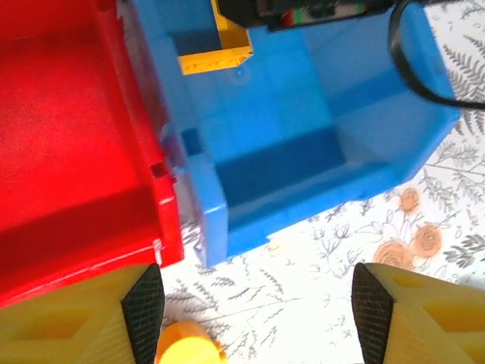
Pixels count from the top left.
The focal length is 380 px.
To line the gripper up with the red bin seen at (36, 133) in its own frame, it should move 140 mm left and 27 mm down.
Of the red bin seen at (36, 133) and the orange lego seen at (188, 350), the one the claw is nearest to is the orange lego.
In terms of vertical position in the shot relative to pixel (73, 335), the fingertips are further up.
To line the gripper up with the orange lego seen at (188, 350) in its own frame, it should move 40 mm left and 138 mm down.
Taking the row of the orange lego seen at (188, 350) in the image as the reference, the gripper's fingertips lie above it.
